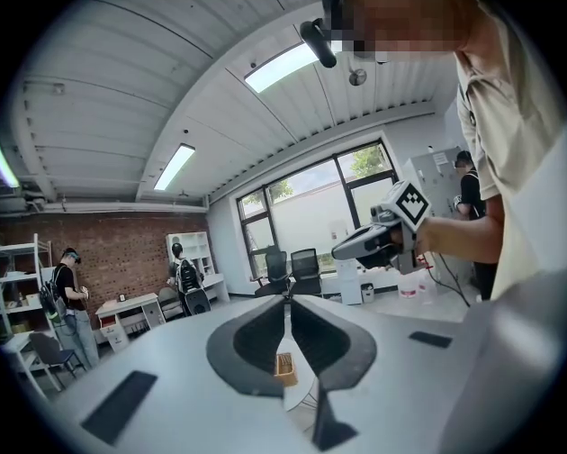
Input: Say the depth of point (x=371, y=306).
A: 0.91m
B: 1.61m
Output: B
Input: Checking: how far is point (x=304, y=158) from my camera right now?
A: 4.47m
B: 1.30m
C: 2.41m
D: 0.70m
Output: C
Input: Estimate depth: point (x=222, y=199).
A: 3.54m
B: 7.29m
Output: A
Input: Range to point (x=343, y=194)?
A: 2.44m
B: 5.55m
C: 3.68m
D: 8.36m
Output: A
